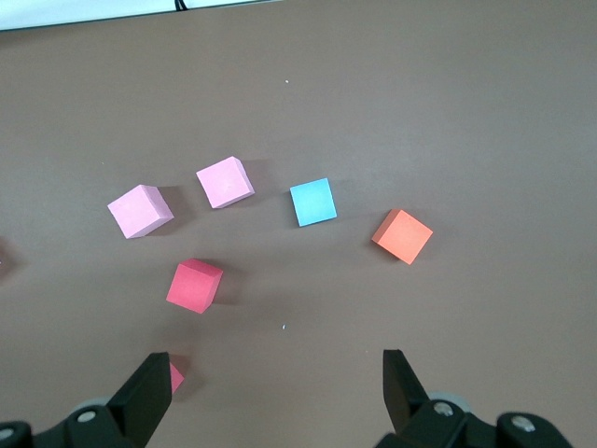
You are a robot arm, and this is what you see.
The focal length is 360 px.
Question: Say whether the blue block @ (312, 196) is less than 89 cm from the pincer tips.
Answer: Yep.

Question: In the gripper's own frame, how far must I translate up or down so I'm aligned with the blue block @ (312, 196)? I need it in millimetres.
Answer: The gripper should go 59 mm up.

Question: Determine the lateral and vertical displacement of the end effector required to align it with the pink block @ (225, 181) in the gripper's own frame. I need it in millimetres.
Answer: Go 98 mm left and 81 mm up.

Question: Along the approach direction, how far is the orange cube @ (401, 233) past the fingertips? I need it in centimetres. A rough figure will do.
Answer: Roughly 37 cm.

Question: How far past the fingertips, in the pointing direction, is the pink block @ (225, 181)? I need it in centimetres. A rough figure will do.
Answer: Approximately 39 cm.

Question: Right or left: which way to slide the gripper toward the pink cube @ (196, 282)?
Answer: Should be left.

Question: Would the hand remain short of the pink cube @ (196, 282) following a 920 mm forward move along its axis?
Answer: Nope.

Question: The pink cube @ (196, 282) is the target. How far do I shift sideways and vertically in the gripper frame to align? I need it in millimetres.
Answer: Shift 145 mm left and 72 mm down.

